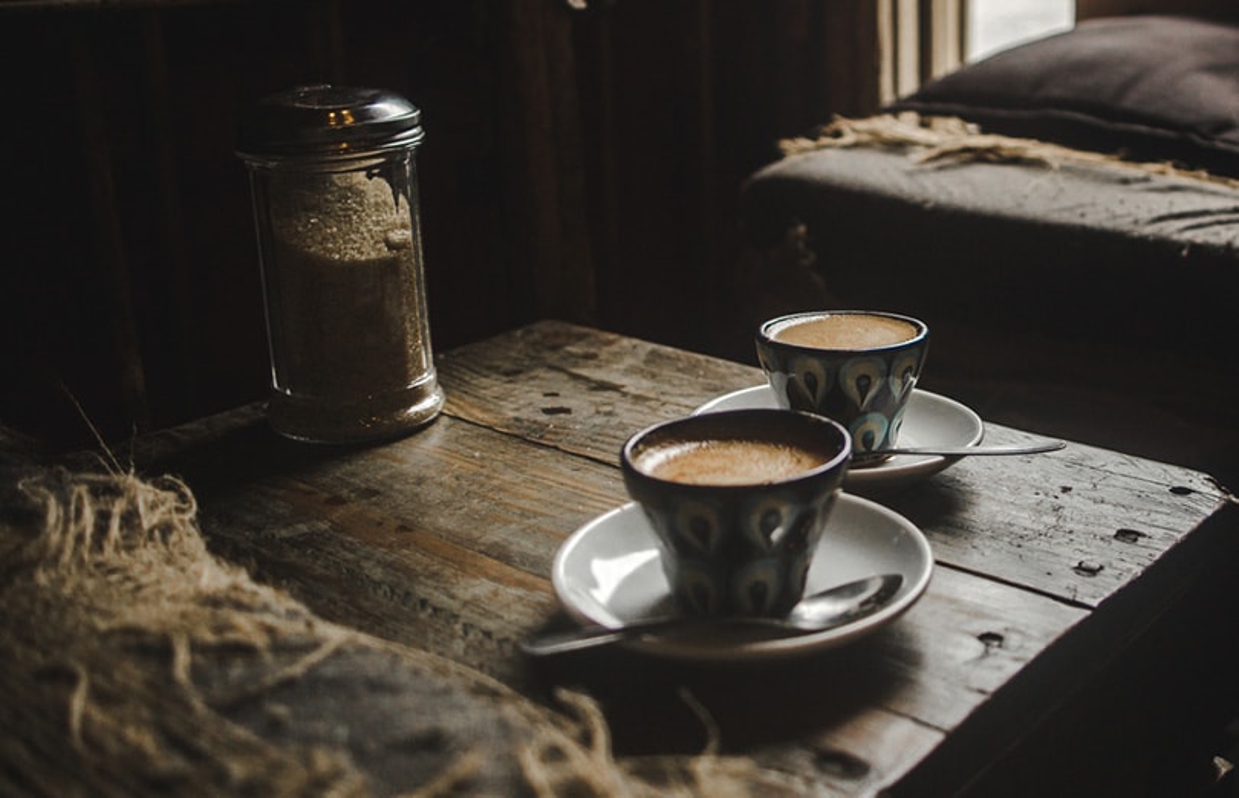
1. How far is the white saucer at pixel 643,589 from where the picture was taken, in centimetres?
I'd say 67.4 cm.
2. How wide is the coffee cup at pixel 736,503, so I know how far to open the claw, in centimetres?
About 7.5 cm, judging by the image.
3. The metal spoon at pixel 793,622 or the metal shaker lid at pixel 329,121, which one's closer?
It looks like the metal spoon is nearer.
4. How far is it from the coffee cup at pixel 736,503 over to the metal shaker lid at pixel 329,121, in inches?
It's about 11.7 in.
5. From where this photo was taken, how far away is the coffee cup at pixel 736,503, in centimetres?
About 62.7 cm from the camera.
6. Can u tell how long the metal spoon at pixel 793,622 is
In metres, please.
Around 0.128 m long.
